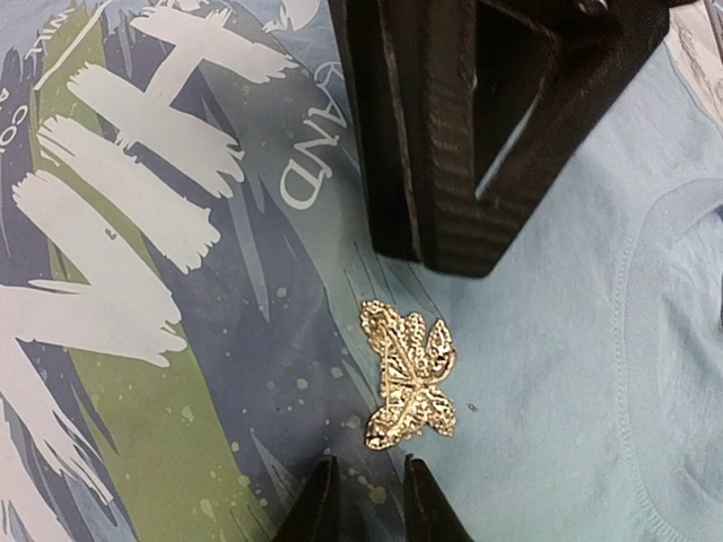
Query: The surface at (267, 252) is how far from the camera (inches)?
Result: The camera is 4.4 inches from the surface at (267, 252).
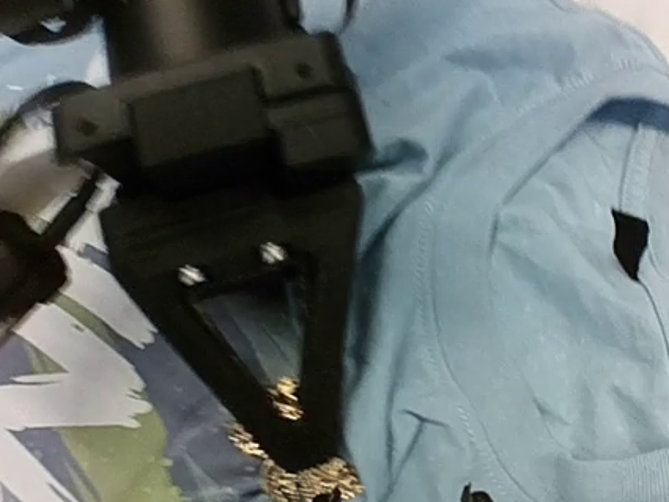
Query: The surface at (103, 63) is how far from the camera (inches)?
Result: The camera is 10.7 inches from the surface at (103, 63).
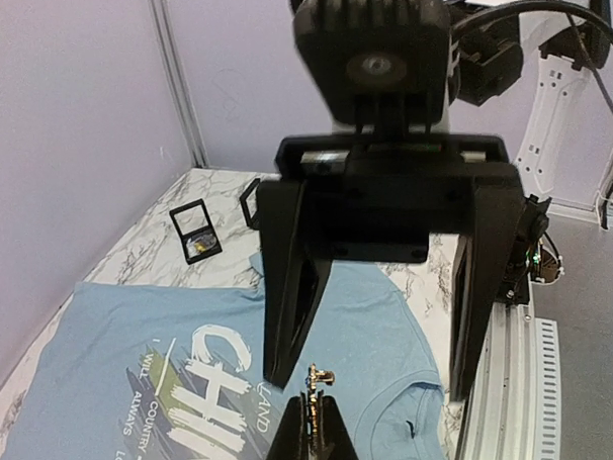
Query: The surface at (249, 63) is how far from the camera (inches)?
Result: The camera is 27.3 inches from the surface at (249, 63).
